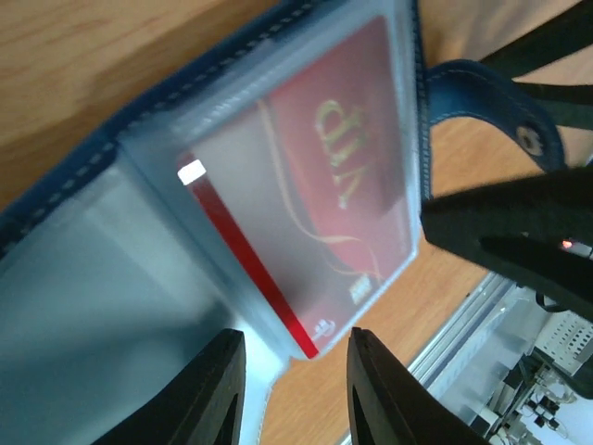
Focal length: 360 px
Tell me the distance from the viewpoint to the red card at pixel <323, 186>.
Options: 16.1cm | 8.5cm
8.5cm
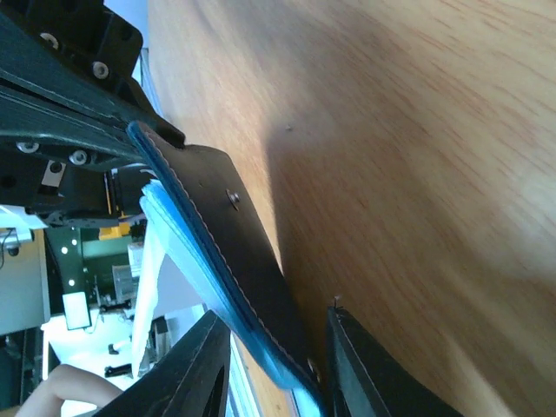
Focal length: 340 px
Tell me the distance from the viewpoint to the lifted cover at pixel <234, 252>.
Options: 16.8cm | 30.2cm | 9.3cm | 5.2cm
9.3cm
